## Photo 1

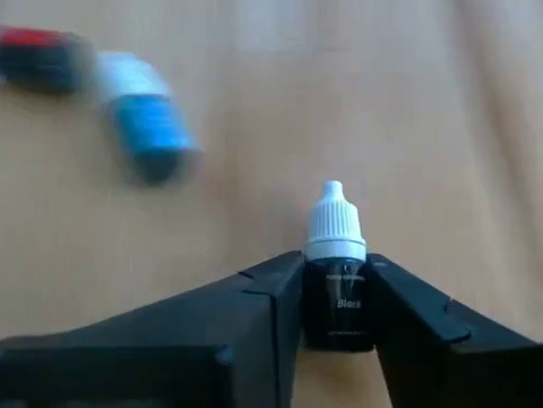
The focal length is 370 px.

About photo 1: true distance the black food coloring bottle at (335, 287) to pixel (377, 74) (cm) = 9.0
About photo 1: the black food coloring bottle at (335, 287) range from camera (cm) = 9.1
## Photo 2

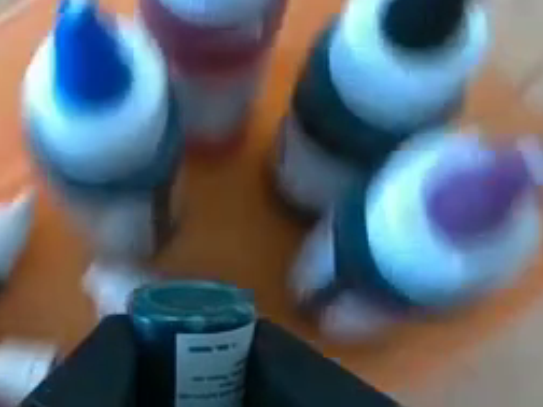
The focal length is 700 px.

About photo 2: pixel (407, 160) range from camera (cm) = 13.1
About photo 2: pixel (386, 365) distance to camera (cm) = 21.8
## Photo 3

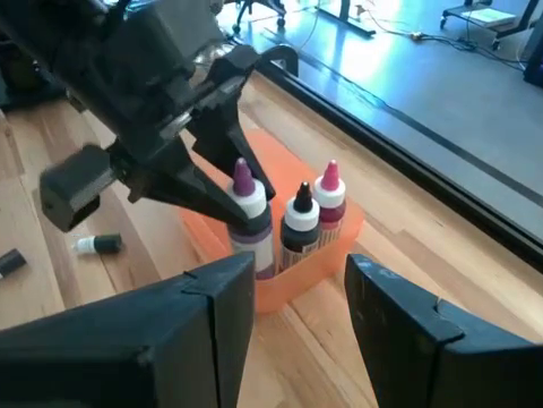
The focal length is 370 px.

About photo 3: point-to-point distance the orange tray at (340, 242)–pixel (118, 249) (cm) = 22.8
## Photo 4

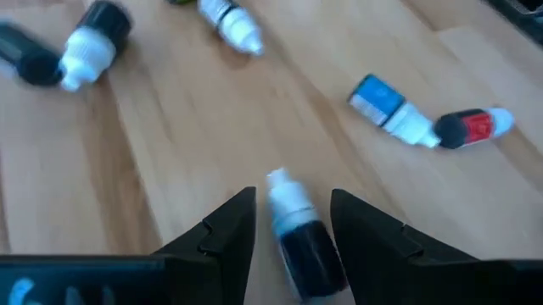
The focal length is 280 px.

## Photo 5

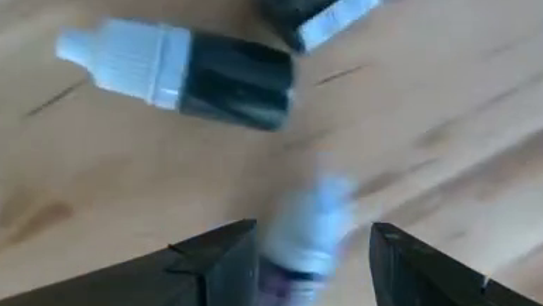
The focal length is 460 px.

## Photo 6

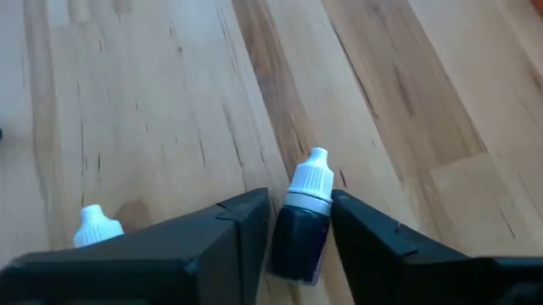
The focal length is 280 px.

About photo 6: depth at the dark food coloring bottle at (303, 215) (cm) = 7.8
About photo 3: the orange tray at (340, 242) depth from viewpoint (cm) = 32.8
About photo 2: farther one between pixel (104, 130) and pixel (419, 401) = pixel (419, 401)
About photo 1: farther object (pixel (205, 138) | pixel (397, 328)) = pixel (205, 138)
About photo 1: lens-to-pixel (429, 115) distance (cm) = 13.3
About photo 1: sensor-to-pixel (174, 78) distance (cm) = 13.8
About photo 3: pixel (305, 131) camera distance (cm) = 54.0
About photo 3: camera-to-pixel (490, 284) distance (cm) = 35.7
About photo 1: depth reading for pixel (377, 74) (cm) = 14.0
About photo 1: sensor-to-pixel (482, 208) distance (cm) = 12.0
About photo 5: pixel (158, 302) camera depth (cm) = 5.3
